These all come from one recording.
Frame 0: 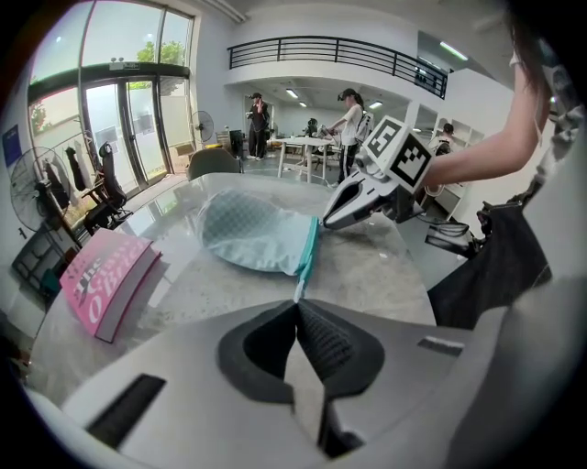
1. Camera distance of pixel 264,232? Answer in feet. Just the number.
0.7
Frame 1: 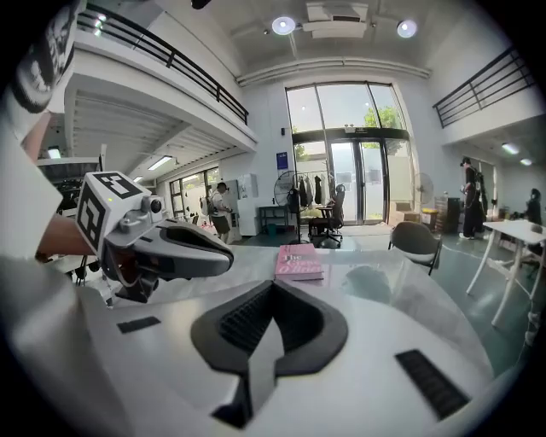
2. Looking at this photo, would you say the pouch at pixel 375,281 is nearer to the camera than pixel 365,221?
Yes
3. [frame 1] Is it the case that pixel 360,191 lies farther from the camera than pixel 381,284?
Yes
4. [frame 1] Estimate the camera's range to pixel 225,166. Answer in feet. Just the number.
12.5
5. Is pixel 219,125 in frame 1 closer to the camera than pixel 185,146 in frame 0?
Yes
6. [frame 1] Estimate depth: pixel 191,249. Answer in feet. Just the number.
0.4
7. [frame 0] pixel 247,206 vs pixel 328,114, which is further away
pixel 328,114
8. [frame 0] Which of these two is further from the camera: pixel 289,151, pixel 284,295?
pixel 289,151
